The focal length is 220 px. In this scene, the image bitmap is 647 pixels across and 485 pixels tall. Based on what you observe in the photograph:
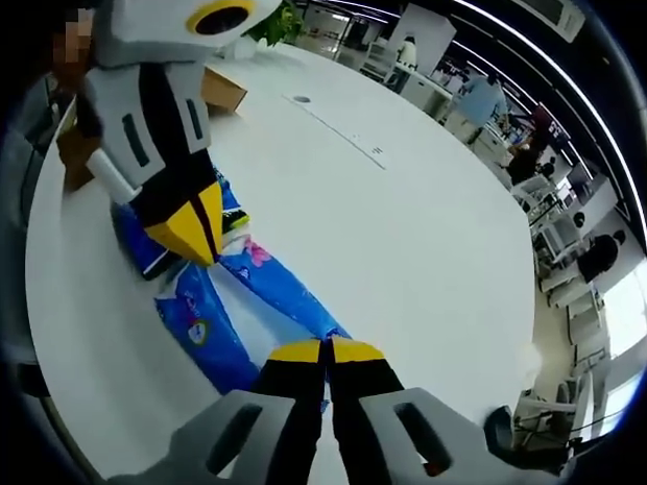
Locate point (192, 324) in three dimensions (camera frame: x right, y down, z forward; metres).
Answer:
(-0.077, 0.048, 0.106)

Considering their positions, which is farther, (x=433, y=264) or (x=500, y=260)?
(x=500, y=260)

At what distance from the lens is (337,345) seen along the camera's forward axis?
9.5 cm

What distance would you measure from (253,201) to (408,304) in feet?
0.651

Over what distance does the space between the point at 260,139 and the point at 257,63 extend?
1.743ft

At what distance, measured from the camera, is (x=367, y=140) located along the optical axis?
379 mm

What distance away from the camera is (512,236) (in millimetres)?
410

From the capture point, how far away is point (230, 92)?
25.6 centimetres

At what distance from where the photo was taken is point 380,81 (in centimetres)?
244.9

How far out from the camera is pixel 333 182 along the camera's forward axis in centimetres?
28.1

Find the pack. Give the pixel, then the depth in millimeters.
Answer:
(263, 291), 126 millimeters

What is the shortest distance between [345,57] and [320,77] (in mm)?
4763

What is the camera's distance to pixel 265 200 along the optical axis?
23.1cm

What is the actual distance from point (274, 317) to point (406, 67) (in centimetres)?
366.5

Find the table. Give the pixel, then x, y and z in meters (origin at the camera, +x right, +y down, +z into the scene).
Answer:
(410, 235), at (0.114, -0.010, 0.272)

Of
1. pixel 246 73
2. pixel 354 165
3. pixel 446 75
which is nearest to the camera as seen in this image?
pixel 354 165

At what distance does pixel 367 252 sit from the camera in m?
0.235

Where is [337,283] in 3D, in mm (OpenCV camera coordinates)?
(13, 38, 205)

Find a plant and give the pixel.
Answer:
[278, 23]

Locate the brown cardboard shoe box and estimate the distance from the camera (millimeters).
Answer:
(219, 89), 237 millimeters

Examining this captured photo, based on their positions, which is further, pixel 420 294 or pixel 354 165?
pixel 354 165
